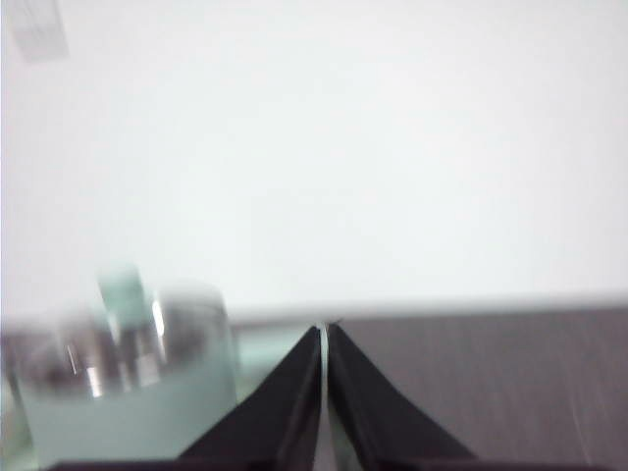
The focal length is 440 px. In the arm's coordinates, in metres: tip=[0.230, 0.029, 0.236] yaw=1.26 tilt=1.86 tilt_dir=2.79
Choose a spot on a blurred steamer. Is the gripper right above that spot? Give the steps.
Blurred steamer: at (123, 388)
Going straight down, the gripper lands: below the picture
Gap right in the picture ≈ -0.140 m
Gap up in the picture ≈ 0.166 m
Picture right, in the arm's axes = (cos(yaw), sin(yaw)) = (cos(1.26), sin(1.26)) = (0.306, 0.952)
Picture up, in the arm's axes = (-sin(yaw), cos(yaw)) = (-0.952, 0.306)
Move = gap right * picture right + gap up * picture up = -0.140 * (0.306, 0.952) + 0.166 * (-0.952, 0.306) = (-0.201, -0.082) m
Goal = tip + move = (0.230, 0.029) + (-0.201, -0.082) = (0.029, -0.053) m
Distance to move = sqrt((-0.201)^2 + (-0.082)^2) = 0.217 m
Lined up (within 0.02 m)? 0.217 >= 0.02, so no
